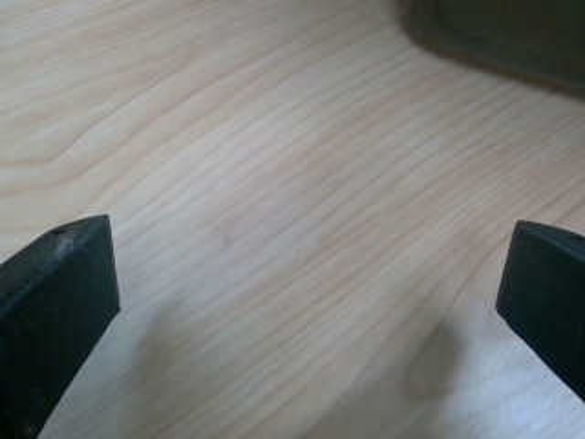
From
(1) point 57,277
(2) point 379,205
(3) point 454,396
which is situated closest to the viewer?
(1) point 57,277

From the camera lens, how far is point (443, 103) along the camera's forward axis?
0.15 m

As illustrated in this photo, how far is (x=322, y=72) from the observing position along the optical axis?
0.15 metres

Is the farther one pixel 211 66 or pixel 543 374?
pixel 211 66

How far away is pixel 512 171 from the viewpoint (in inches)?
5.30

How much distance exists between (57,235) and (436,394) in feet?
0.32

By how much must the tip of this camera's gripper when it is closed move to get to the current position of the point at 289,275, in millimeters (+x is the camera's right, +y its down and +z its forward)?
(-4, 9, 1)

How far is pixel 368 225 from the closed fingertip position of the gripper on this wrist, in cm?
2.3

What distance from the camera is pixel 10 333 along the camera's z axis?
5.4cm

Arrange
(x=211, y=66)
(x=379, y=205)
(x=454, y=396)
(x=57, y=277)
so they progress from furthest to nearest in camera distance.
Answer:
(x=211, y=66) > (x=379, y=205) > (x=454, y=396) > (x=57, y=277)

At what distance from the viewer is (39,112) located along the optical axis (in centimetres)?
13.6

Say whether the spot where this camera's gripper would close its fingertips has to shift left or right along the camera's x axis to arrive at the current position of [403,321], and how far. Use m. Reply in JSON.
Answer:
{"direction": "right", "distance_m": 0.027}

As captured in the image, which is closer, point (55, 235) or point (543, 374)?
point (55, 235)

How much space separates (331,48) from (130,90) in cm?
7.9

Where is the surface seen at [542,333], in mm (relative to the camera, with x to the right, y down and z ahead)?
(48, 22, 79)

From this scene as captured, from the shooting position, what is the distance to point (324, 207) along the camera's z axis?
0.12 m

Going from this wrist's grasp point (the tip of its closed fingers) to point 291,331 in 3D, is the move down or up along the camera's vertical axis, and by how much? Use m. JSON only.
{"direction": "down", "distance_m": 0.023}

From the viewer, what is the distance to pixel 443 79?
0.497 feet

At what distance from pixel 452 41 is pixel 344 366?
0.436ft

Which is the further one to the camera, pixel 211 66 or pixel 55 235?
pixel 211 66

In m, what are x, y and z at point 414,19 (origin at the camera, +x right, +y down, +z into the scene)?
(0.050, -0.083, 0.166)

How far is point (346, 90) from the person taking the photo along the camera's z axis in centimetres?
14.7

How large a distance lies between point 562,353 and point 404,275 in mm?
46

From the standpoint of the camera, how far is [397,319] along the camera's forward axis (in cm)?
11.1

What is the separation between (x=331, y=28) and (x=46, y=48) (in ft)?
0.37

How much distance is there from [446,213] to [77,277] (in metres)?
0.10

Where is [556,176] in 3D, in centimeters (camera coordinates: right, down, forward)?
(8.7, -1.4, 13.5)
